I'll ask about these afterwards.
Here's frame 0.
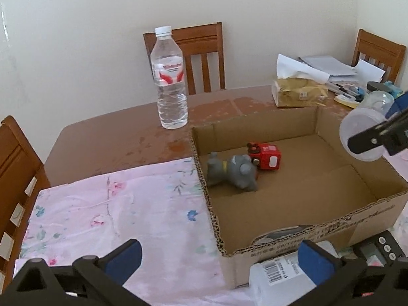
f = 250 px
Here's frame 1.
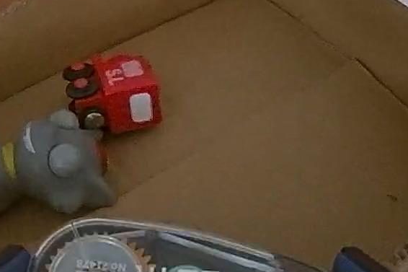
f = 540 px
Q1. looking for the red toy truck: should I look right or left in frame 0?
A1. Right.

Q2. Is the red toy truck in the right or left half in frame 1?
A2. Left.

